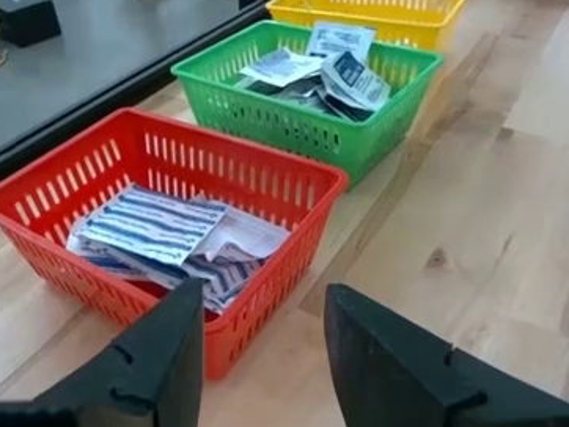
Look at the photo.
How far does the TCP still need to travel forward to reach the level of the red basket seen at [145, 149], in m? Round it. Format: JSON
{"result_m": 0.21}
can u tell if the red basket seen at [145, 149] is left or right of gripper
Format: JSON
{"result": "left"}
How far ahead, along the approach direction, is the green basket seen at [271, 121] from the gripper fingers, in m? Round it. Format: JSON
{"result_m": 0.23}
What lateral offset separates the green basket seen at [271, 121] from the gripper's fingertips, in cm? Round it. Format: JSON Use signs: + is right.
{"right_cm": 2}
